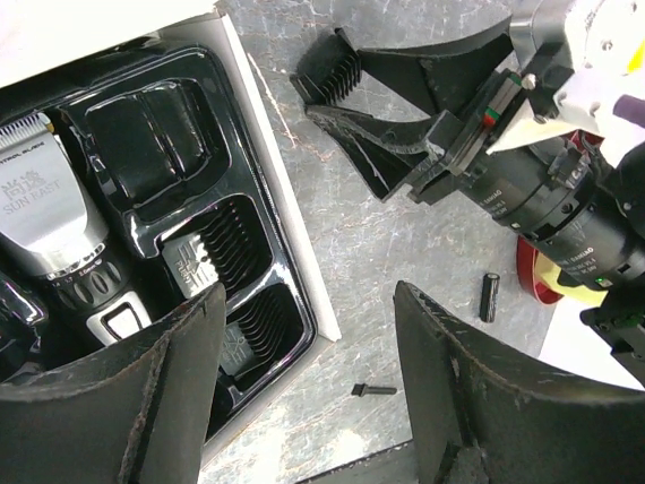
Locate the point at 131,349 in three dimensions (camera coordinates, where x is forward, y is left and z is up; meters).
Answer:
(0.087, 0.037, -0.021)

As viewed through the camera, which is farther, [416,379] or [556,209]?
[556,209]

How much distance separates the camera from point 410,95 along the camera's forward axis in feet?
0.94

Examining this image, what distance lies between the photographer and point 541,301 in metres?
0.69

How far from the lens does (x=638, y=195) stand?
0.680 feet

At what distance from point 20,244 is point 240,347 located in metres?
0.13

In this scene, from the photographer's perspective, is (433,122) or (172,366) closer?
(172,366)

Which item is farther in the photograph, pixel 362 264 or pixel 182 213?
pixel 362 264

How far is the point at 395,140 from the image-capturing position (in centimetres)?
24.4

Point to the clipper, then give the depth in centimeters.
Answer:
(41, 208), 16.9 centimeters

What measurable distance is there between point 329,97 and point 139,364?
246 millimetres

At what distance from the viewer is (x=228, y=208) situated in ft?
0.73

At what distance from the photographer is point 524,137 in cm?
20.3

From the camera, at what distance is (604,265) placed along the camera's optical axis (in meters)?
0.24

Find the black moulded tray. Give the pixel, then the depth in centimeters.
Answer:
[155, 129], 19.5 centimeters

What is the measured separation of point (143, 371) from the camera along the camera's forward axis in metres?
0.08

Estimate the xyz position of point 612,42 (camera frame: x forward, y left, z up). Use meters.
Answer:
(0.160, -0.105, 0.073)

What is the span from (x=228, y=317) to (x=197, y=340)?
0.13 metres

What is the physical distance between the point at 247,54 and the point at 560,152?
183 millimetres
